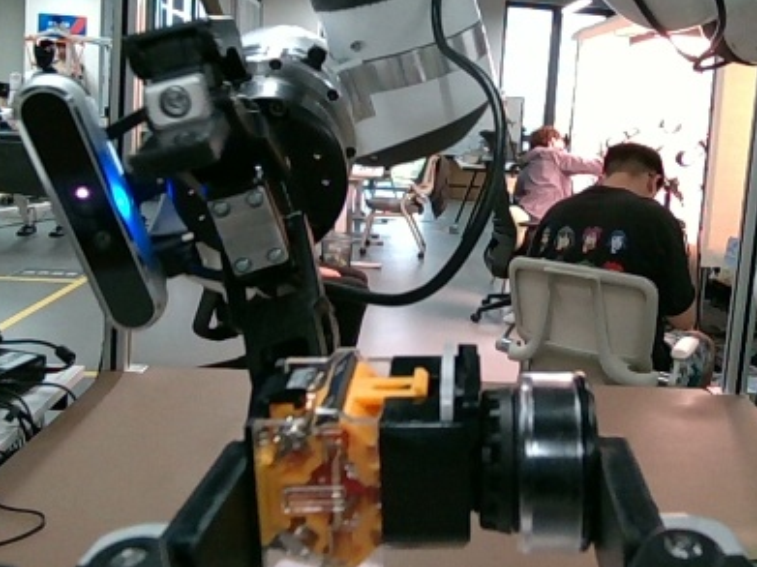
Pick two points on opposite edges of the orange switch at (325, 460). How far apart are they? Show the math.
Real span ≈ 4.0 cm
Edges: (296, 556), (357, 356)
Apparent span = sqrt((357 - 296)^2 + (556 - 356)^2) = 209 px
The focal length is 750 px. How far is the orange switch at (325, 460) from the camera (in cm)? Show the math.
Depth = focal length * real span / apparent span = 750 * 4.0 / 209 = 14.4 cm
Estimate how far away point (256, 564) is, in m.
0.148
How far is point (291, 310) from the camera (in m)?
0.411
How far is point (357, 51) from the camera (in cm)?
43.0
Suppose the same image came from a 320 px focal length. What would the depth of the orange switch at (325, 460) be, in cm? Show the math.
Depth = focal length * real span / apparent span = 320 * 4.0 / 209 = 6.1 cm
